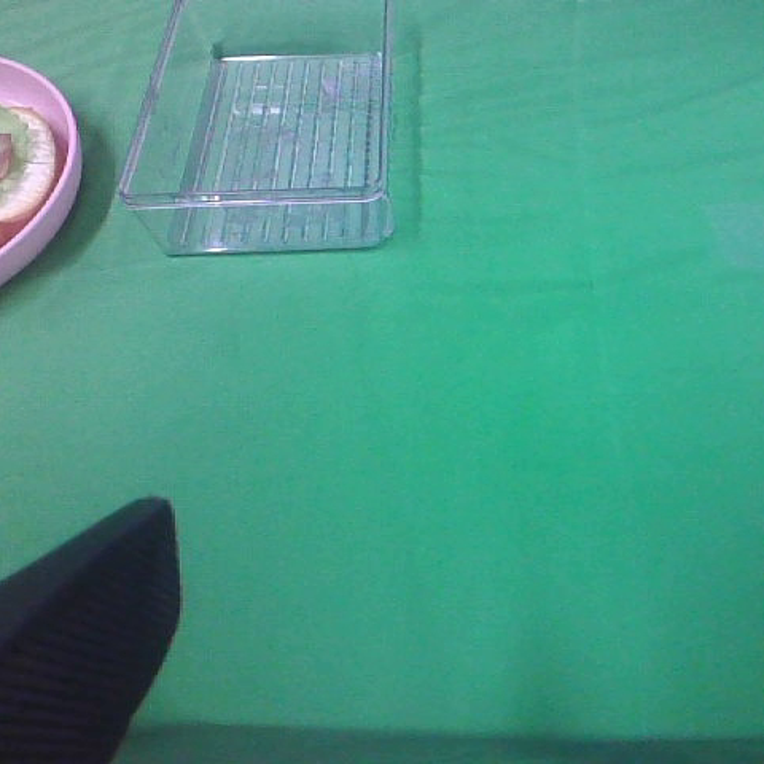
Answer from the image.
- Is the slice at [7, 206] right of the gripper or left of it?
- left
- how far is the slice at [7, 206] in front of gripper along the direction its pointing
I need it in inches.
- 13 inches
